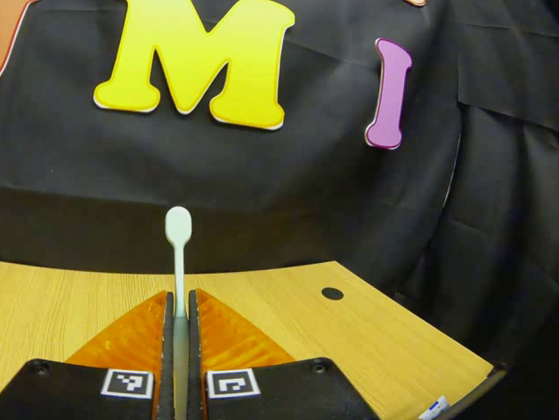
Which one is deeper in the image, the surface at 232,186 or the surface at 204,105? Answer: The surface at 232,186 is the farther one.
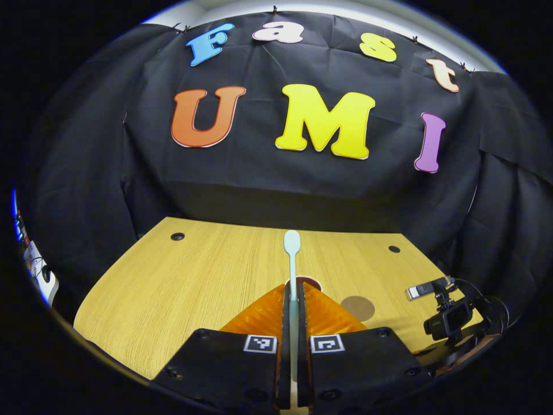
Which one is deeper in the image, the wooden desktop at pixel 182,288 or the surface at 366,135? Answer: The surface at 366,135 is the farther one.
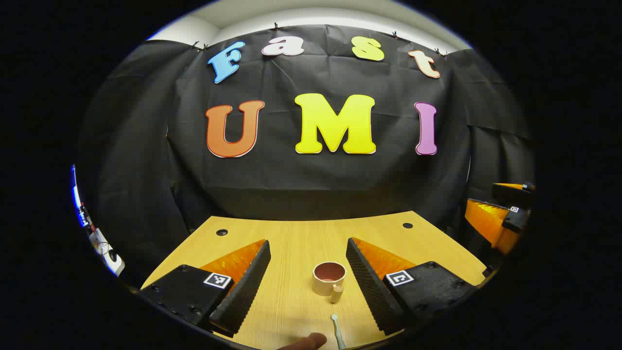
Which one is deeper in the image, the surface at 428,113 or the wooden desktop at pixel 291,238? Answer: The surface at 428,113 is the farther one.
